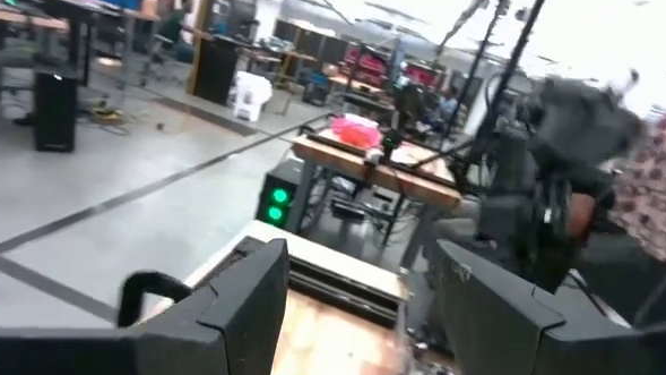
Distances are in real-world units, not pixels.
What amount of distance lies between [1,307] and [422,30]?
16.996 ft

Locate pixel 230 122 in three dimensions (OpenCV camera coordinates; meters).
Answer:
(-1.408, -0.881, 5.013)

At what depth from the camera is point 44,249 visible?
69.35 inches

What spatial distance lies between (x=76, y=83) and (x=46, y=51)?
0.775m

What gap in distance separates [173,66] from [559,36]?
543.5cm

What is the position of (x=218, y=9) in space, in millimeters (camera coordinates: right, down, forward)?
(-1656, -2573, 5309)

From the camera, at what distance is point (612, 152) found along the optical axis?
0.331 metres

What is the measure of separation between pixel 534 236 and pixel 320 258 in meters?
0.425

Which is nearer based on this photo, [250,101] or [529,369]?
[529,369]

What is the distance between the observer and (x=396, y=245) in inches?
108.36

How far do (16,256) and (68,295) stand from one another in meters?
0.379

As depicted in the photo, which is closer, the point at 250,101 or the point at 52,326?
the point at 52,326

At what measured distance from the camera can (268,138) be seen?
4.872m

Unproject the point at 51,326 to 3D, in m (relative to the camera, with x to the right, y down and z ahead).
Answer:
(-1.088, 0.537, 1.380)

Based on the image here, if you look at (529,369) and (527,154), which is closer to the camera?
(529,369)

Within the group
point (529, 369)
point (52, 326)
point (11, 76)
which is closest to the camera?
point (529, 369)

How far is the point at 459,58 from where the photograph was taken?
4968 millimetres

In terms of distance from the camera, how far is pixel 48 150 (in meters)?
2.746

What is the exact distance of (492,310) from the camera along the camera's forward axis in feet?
0.236

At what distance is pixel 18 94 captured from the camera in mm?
3155

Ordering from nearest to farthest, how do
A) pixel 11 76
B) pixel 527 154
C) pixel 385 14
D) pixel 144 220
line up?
pixel 527 154
pixel 144 220
pixel 11 76
pixel 385 14

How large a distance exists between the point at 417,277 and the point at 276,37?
17.899ft

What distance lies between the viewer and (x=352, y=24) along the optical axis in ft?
17.370
